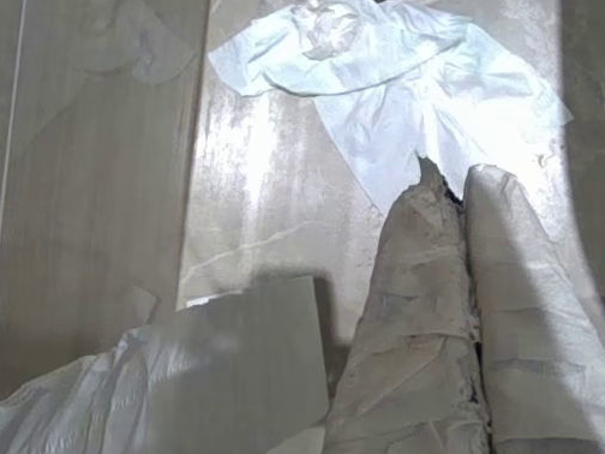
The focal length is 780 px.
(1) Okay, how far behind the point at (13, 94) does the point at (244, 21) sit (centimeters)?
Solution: 24.3cm.
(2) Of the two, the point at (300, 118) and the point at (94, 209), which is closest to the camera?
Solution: The point at (94, 209).
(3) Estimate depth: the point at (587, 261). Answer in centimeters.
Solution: 57.0cm.
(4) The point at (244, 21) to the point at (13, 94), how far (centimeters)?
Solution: 27.3cm.
